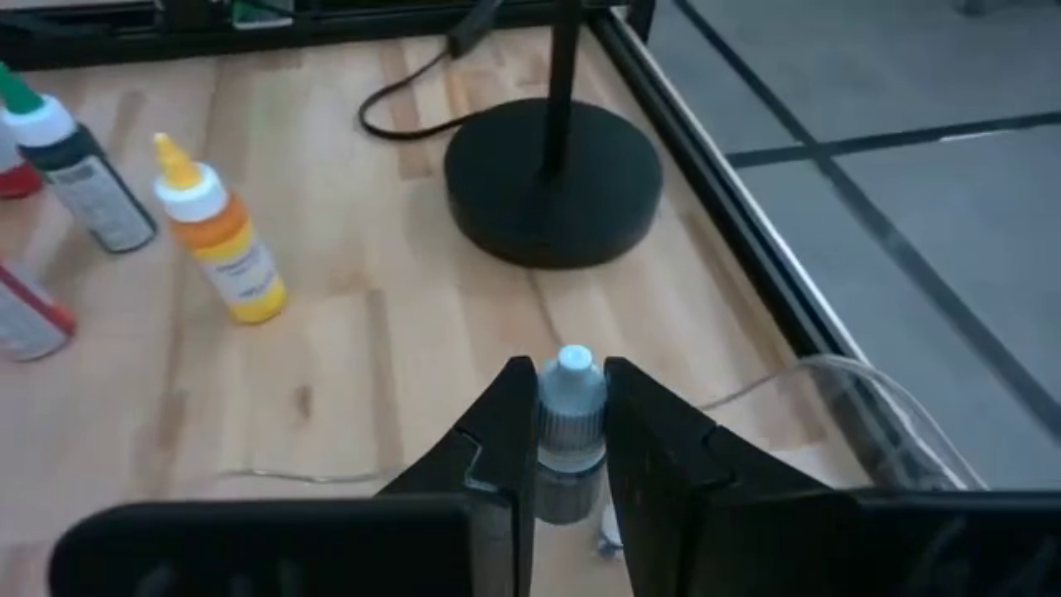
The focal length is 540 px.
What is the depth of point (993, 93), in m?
2.053
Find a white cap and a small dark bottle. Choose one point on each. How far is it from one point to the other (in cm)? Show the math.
White cap: pixel (193, 204), depth ≈ 24.6 cm
Small dark bottle: pixel (60, 148), depth ≈ 28.3 cm
Gap in the image plane ≈ 10.1 cm
Depth gap = 28.3 − 24.6 = 3.7 cm
Straight-line distance = √(gap in the image plane² + depth gap²) = √(10.1² + 3.7²) = 10.8 cm
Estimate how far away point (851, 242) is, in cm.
156.4
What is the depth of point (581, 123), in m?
0.398
